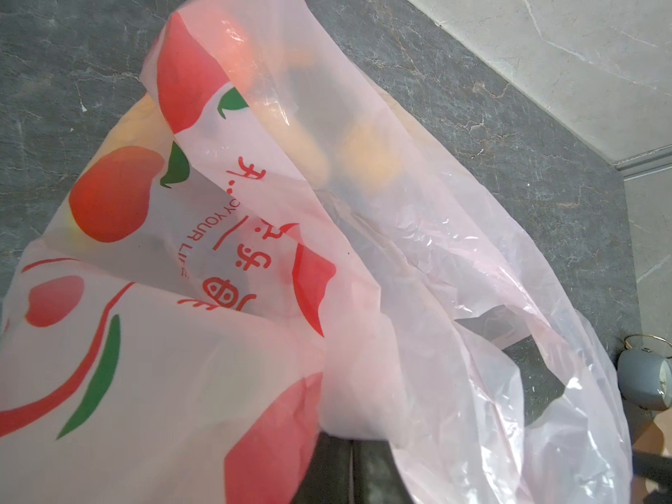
How far away does pixel (668, 415) sit from the point where this was shot? 41.2 cm, roughly.
Depth reading at pixel (657, 193)? Pixel (657, 193) sits about 58.2 cm away.
is pixel (489, 101) behind pixel (127, 124) depth-wise
Write 1 for yes and 0 for no. 1
Checking: how far is pixel (641, 56) from my camera right now? It's about 39.5 cm away.
What's the depth to pixel (22, 243)? 18.3 cm.
Tell me how far it is between pixel (127, 124) and pixel (124, 171). Roughly 4.7 cm.
how far between pixel (657, 193) and pixel (641, 56) Roughly 35.0 cm.
